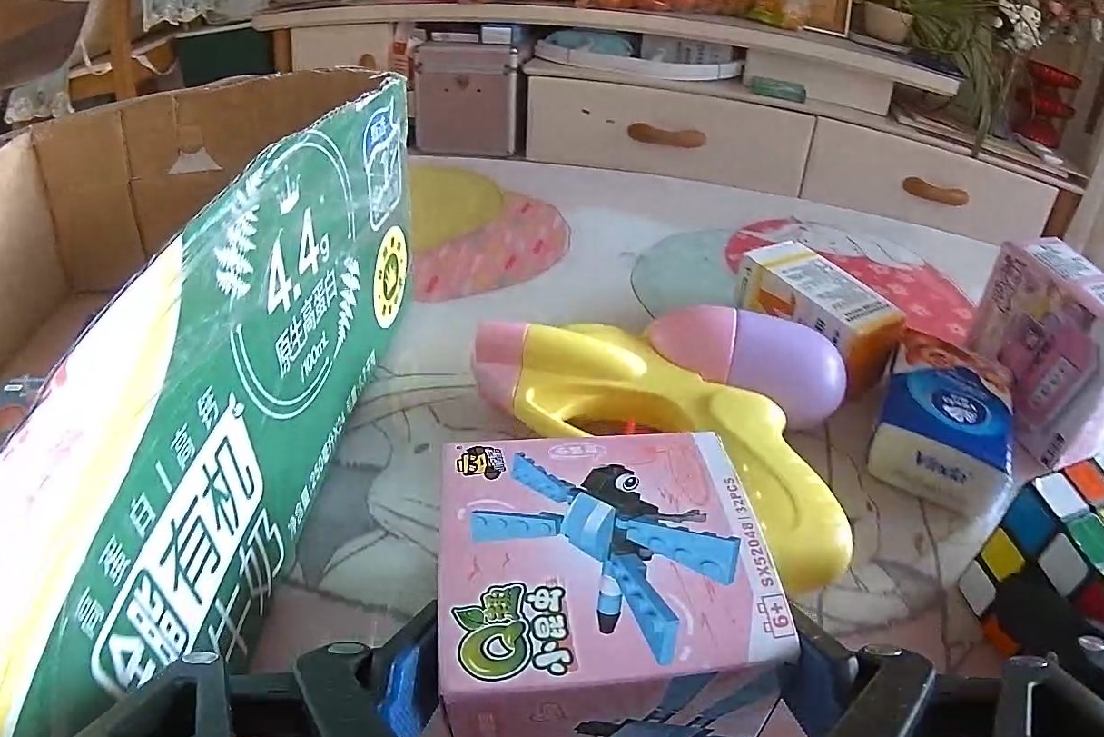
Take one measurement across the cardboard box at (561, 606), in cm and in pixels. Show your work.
Physical size ≈ 6.6 cm
Edges: (439, 612), (785, 597)
Size in the image = √((785 - 439)² + (612 - 597)²) = 346 px
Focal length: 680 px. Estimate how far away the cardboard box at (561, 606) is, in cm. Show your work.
Distance = focal length · physical size / size in the image = 680 · 6.6 / 346 = 13.0 cm
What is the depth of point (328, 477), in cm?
22.6
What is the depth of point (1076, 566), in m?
0.17
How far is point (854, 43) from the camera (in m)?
1.06
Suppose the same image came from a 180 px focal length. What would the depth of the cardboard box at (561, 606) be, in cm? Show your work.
Distance = focal length · physical size / size in the image = 180 · 6.6 / 346 = 3.4 cm
